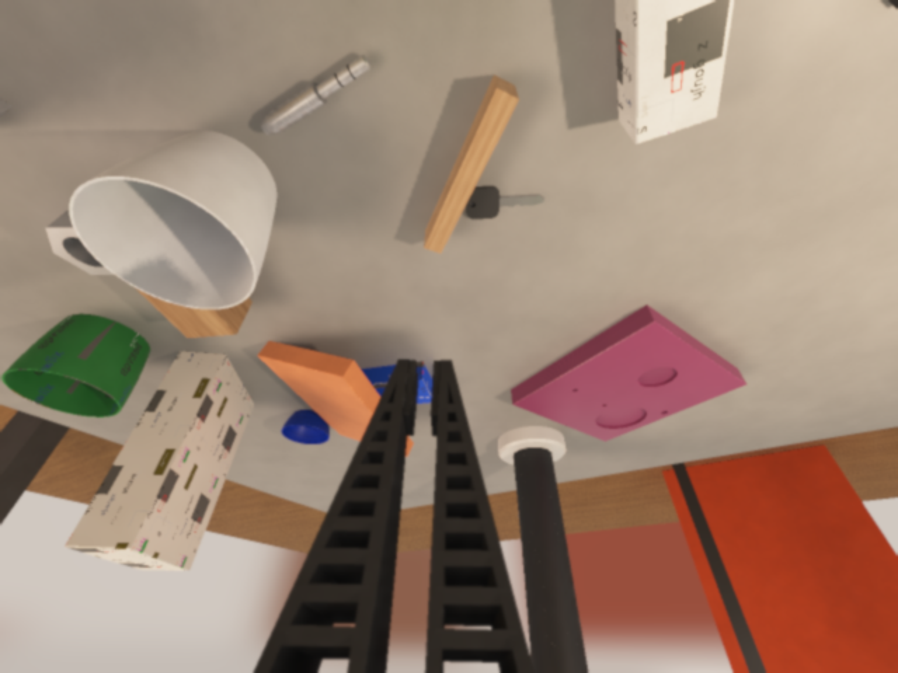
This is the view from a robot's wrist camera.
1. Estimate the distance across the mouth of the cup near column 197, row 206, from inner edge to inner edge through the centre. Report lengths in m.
~0.08 metres
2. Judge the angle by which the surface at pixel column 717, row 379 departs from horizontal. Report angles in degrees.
~0°
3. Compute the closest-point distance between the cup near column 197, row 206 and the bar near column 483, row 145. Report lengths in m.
~0.09 metres
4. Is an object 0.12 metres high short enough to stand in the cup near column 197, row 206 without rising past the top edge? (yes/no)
no
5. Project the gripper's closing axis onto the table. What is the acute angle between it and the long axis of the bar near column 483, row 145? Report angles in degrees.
~67°
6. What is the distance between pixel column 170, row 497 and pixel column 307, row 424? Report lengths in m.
~0.15 metres
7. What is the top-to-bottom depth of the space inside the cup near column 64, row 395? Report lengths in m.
~0.06 metres
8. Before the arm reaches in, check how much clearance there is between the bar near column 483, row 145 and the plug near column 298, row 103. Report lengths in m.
~0.06 metres
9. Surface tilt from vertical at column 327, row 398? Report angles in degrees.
~68°
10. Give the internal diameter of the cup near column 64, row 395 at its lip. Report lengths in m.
~0.08 metres
